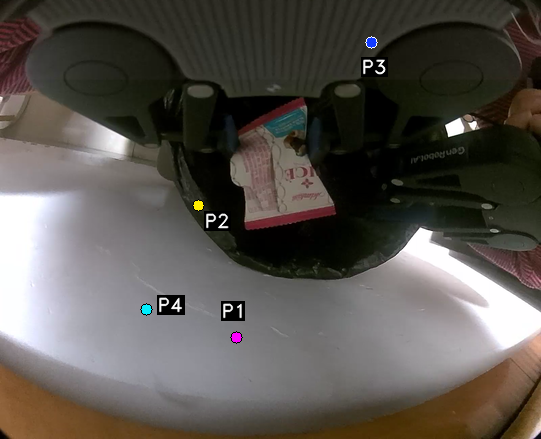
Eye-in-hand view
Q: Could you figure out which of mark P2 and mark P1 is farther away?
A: Mark P2 is further away.
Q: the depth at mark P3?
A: It's roughly 3.8 cm from the lens.
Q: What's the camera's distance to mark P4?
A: The camera is 12.5 cm from mark P4.
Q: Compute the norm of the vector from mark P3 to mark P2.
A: My estimate is 18.6 cm.
